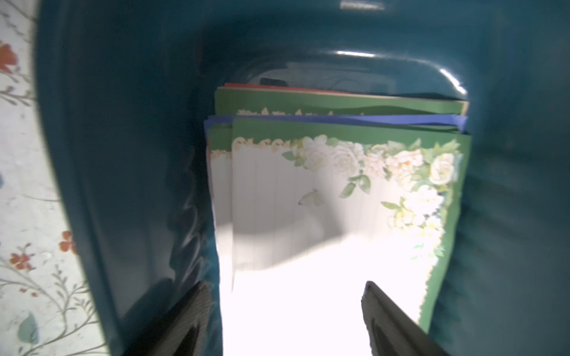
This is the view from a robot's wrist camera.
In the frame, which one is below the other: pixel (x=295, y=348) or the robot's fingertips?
Pixel (x=295, y=348)

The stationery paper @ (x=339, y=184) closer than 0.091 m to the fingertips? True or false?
True

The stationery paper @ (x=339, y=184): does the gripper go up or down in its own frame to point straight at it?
Up

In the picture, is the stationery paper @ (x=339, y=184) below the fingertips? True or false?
False

